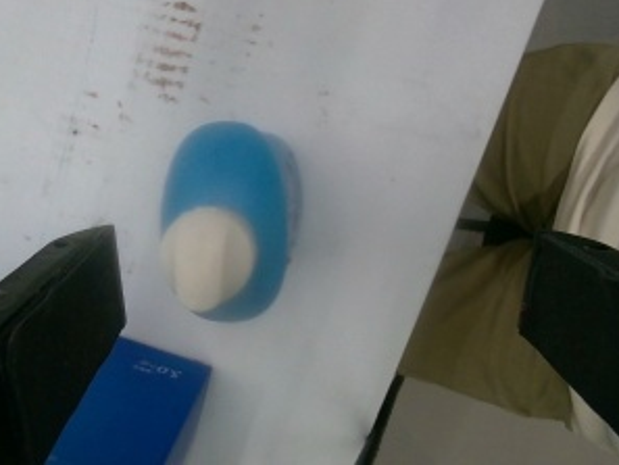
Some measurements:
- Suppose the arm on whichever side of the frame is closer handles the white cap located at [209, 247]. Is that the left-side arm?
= yes
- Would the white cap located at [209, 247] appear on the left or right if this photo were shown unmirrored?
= left
